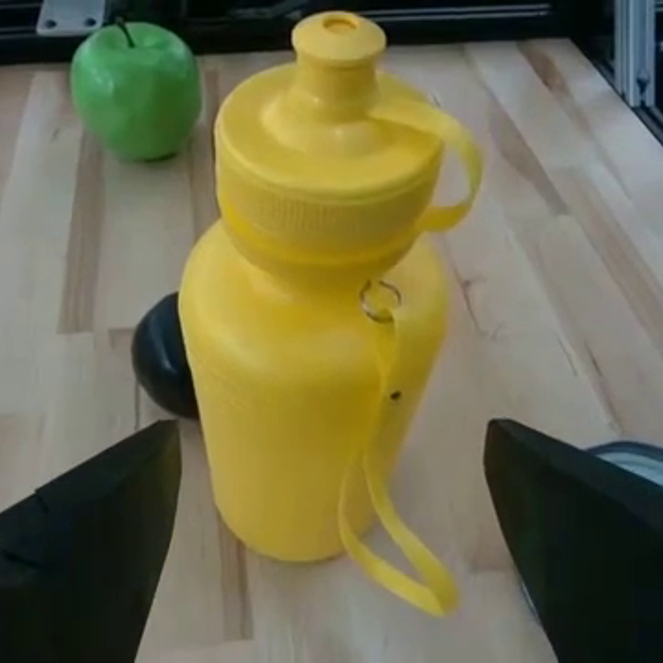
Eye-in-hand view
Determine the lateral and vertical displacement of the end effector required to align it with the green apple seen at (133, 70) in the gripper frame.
Left by 10 centimetres; up by 8 centimetres.
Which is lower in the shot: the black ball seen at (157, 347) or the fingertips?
The fingertips.
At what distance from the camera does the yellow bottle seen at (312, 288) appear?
13 centimetres.
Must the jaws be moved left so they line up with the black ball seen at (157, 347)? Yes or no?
Yes.
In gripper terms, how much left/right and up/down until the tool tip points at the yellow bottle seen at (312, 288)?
Left by 0 centimetres; up by 2 centimetres.
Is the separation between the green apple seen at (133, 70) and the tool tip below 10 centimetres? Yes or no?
No.
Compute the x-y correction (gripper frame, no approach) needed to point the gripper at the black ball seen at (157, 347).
Left by 6 centimetres; down by 3 centimetres.
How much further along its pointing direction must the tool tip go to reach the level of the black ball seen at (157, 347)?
14 centimetres.
